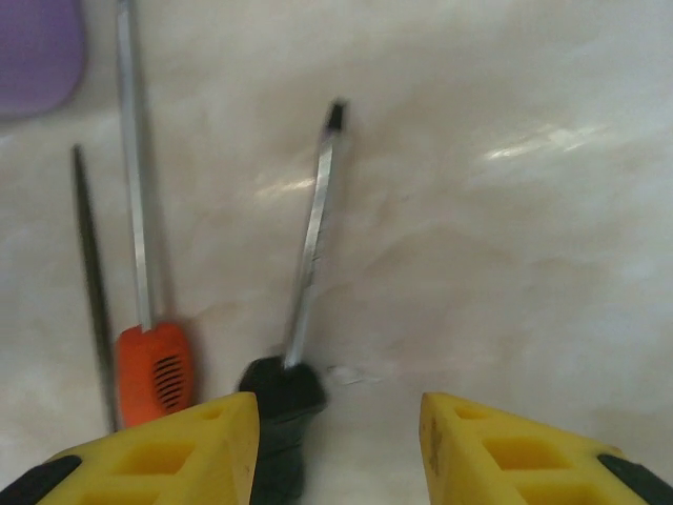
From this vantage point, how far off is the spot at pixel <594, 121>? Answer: Depth: 4.1 inches.
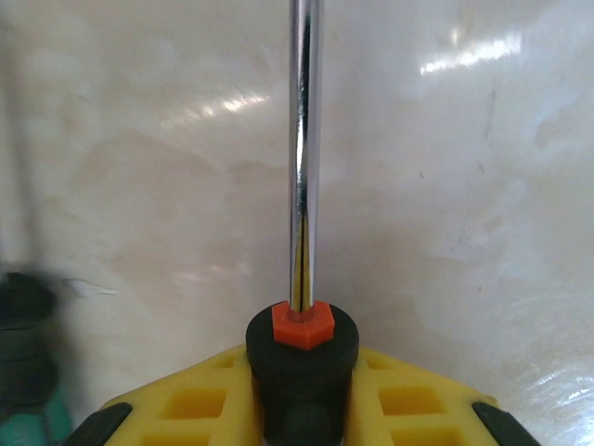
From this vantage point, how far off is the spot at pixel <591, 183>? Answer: Depth: 3.3 inches.
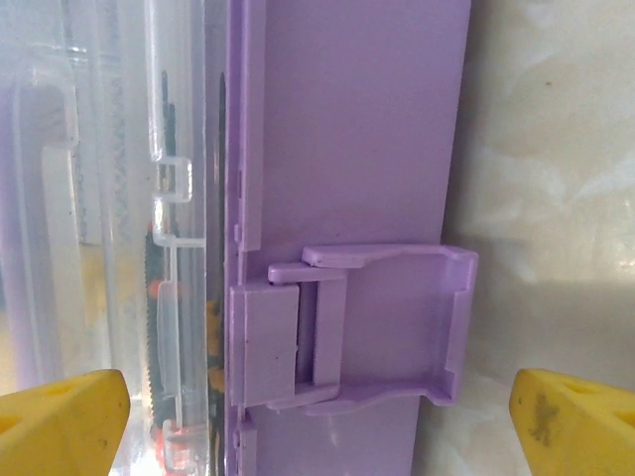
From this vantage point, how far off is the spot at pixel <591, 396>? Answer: Depth: 3.0 inches.
